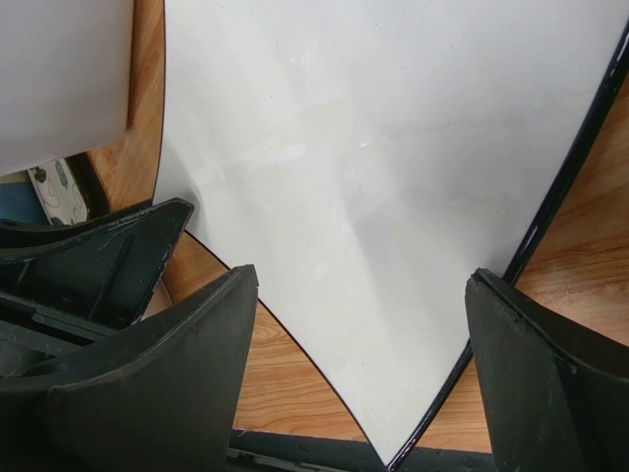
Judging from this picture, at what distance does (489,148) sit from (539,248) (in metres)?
0.04

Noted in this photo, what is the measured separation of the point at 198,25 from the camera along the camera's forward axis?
251 millimetres

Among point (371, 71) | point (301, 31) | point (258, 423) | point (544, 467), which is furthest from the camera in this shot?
point (258, 423)

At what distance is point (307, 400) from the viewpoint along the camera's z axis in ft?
1.00

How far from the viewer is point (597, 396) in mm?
62

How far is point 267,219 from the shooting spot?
26.4 cm

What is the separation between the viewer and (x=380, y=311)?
21.7 cm

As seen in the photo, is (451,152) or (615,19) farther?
(451,152)

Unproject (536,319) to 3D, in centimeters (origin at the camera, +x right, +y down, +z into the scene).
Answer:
(4.5, 1.7, 9.5)

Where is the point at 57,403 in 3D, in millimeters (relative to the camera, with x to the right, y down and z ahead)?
(-29, 19, 58)

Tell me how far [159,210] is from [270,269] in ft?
0.23

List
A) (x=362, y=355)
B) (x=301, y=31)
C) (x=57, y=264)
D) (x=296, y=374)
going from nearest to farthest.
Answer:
1. (x=301, y=31)
2. (x=362, y=355)
3. (x=57, y=264)
4. (x=296, y=374)

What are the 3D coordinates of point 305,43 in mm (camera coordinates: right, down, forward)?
(-3, -79, 195)

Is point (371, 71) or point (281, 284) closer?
point (371, 71)

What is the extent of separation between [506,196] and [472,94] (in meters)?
0.03

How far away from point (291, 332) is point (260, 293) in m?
0.03

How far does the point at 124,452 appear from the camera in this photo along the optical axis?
0.241 feet

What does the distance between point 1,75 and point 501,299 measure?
0.989ft

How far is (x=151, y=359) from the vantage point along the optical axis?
0.08 meters

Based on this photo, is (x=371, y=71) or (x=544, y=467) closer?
(x=544, y=467)

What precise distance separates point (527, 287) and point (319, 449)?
0.22 metres

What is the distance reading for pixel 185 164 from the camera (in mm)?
309

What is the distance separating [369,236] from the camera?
20.5 centimetres
